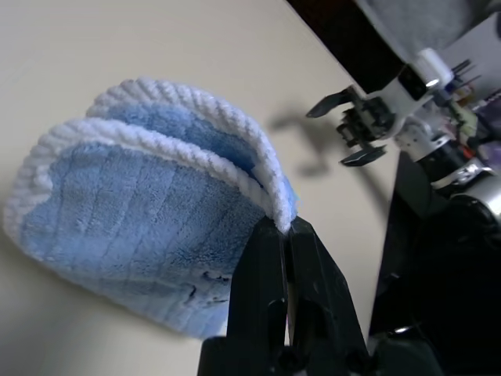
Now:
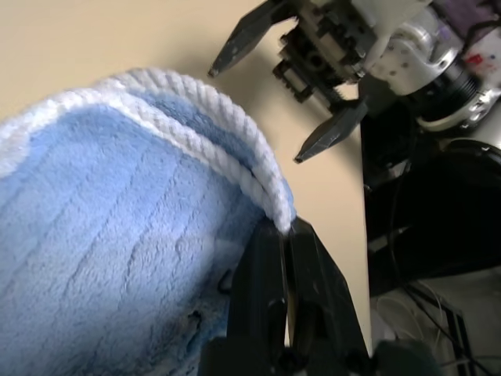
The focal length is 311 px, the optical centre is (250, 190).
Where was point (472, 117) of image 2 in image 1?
[460, 178]
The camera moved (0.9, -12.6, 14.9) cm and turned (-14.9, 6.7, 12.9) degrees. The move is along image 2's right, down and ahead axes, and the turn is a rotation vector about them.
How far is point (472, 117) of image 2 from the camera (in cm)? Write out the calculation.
Same point in image 1: (460, 178)
Lens distortion: small
With the camera's turn undone = (460, 178) rotated by (14.9, -6.7, -12.9) degrees = (405, 55)
Shift in x = 405 − 472 = -67 px
Pixels from centre = 405 − 250 = 155 px
Depth = (focal length × move right − pixels from centre × move ahead) / shift = (311 × 0.9 − 155 × 14.9) / (-67) = (279.9 − 2309.5) / (-67) = -2029.6 / (-67) = 30.3 cm
